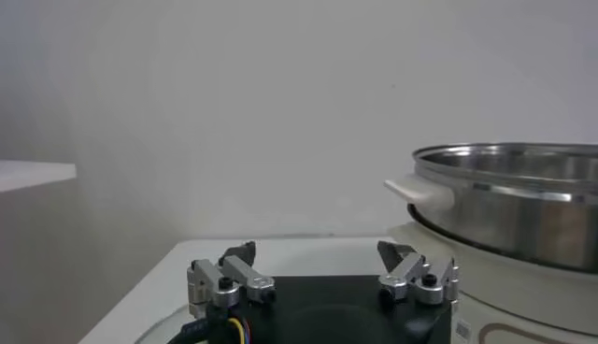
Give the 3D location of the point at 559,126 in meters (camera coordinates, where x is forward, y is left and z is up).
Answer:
(0.638, -0.541, 0.101)

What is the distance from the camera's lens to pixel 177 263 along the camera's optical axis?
593 mm

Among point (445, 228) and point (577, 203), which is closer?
point (577, 203)

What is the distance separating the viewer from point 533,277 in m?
0.259

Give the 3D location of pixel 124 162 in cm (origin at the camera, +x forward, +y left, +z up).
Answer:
(67.5, 39.3, 2.8)

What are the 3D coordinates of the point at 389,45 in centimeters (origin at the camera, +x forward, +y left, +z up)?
(62.1, -17.7, 26.3)

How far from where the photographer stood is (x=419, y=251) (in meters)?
0.331

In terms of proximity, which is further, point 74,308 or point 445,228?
point 74,308

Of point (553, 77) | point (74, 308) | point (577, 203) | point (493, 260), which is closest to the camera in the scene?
point (577, 203)

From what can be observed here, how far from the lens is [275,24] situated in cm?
61.7

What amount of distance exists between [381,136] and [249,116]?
285 millimetres

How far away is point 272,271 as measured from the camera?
554 mm

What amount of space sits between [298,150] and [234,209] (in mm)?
198

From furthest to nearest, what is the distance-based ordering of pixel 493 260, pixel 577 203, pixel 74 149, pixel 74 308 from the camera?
pixel 74 308
pixel 74 149
pixel 493 260
pixel 577 203

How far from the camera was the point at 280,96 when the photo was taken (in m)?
0.646

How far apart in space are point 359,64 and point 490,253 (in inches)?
18.32

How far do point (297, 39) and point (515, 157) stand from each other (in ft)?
1.465

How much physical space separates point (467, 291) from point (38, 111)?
85.2 centimetres

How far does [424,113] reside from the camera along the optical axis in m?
0.648

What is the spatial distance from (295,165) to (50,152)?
54.2 centimetres

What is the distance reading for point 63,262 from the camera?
72.5 centimetres

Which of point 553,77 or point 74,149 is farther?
point 74,149

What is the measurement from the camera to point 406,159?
0.670 meters
